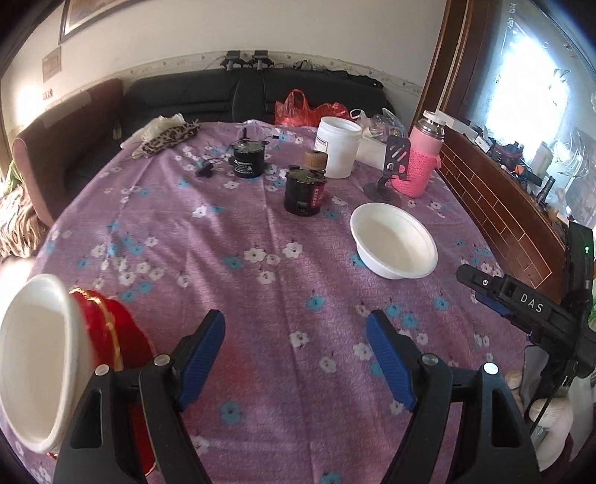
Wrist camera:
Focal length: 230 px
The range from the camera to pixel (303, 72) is 112.7 cm.
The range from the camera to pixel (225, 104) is 113.0 cm.
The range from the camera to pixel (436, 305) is 26.9 cm.
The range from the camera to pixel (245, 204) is 34.1 cm.
